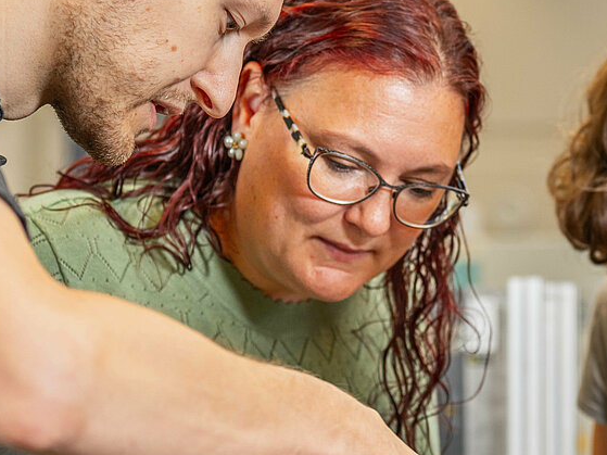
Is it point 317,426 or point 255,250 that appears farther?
point 255,250

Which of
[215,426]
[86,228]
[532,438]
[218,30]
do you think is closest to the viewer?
[215,426]

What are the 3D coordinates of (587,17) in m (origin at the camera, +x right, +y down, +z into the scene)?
(1.29, -0.95, 5.18)

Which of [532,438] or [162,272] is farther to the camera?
[532,438]

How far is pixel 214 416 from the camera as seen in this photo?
54cm

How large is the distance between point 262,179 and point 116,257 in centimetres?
18

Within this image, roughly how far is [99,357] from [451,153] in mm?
777

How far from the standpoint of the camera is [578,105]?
1.74 metres

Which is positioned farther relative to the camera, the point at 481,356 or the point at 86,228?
the point at 481,356

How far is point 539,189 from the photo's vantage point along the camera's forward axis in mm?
5257

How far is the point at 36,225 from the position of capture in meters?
1.23

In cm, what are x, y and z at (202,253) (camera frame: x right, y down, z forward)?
(-11, 3, 131)

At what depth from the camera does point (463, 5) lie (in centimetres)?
529

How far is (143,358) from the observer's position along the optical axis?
1.71 feet

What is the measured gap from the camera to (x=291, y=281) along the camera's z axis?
1.26 meters

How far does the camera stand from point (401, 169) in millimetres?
1188

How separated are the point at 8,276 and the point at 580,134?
3.80 ft

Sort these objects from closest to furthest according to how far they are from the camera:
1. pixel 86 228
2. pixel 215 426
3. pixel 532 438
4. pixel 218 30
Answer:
pixel 215 426, pixel 218 30, pixel 86 228, pixel 532 438

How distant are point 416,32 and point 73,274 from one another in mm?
435

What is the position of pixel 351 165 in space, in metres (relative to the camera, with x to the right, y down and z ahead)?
(0.05, -0.06, 1.19)

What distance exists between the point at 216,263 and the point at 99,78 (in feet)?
1.68

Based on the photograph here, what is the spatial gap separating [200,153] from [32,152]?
4.21 m

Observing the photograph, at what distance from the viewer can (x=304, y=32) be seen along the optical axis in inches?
48.6
